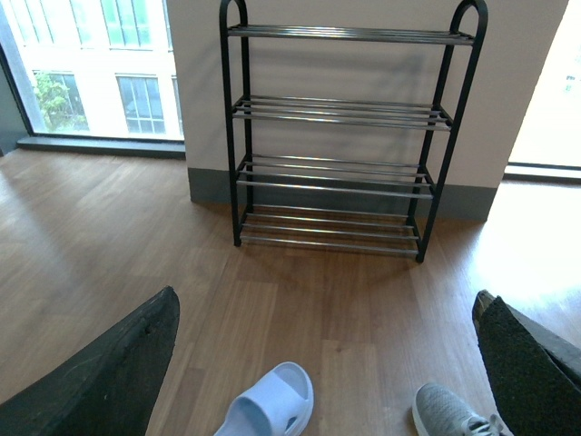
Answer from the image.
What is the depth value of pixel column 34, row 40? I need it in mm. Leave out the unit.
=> 1514
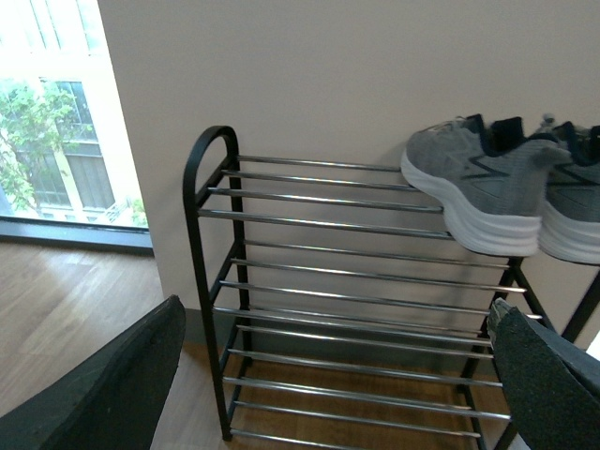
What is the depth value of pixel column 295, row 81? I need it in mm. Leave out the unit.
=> 506
